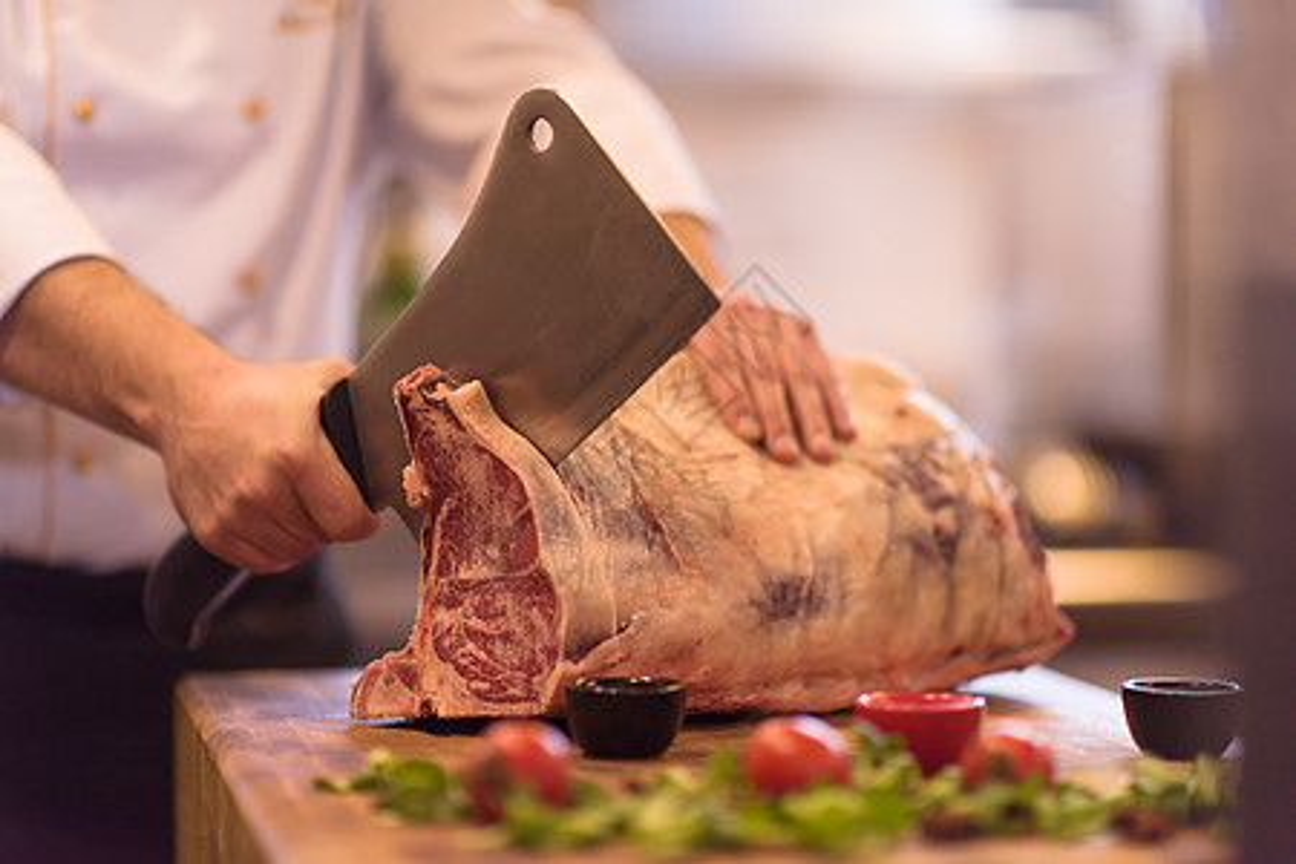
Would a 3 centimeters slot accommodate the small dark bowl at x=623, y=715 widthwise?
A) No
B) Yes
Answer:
A)
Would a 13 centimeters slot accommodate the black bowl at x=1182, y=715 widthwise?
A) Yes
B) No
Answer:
A)
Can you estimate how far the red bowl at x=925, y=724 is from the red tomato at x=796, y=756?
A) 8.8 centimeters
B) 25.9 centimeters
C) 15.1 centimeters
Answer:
C)
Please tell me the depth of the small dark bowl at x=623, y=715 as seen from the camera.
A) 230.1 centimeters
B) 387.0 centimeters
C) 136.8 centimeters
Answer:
C)
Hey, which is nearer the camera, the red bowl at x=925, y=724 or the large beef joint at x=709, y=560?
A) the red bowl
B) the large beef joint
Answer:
A)
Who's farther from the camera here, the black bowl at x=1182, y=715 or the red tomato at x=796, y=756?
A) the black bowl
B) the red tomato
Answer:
A)
